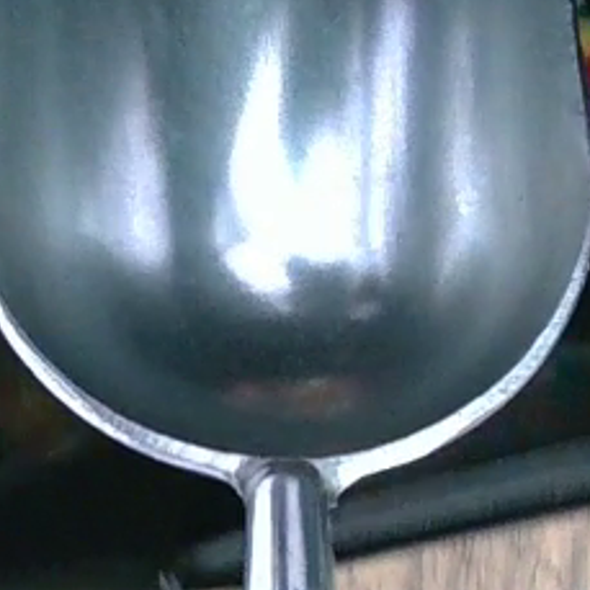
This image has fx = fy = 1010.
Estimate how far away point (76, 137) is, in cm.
9.8
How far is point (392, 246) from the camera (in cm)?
9.8
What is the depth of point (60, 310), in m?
0.091
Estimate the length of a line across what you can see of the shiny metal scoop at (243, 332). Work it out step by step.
Physical size ≈ 4.8 cm
Opposite edges: (3, 332), (560, 332)
Size in pixels = 560 - 3 = 557 px
